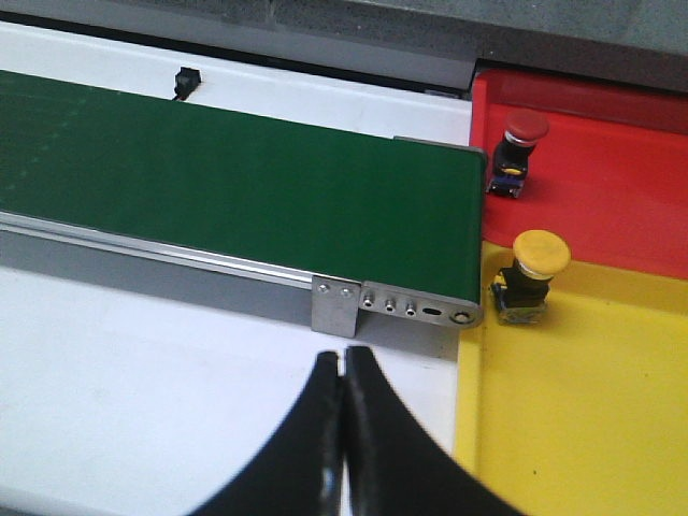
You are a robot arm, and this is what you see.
Question: If the photo were flipped horizontally, which side would the red button at (527, 124) be on, left or right?
A. left B. right
Answer: A.

Question: Which side of the image centre is crowded by the red tray at (605, 187), right or left?
A. left B. right
Answer: B.

